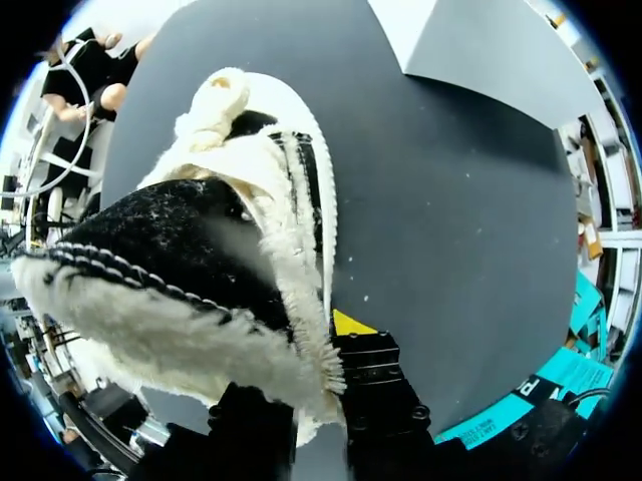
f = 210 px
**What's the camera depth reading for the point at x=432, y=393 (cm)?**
Around 14.1 centimeters.

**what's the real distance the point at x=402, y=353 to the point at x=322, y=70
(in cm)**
Around 24.9 centimeters.

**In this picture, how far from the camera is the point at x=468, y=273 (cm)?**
Around 14.2 centimeters.

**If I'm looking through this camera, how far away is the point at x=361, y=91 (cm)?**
Around 14.5 centimeters.

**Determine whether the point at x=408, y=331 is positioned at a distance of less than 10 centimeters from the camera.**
No.

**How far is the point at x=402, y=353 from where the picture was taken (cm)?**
Around 14.2 centimeters.

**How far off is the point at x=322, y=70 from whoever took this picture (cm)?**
Around 14.6 centimeters.

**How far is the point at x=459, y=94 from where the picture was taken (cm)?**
Around 14.4 centimeters.

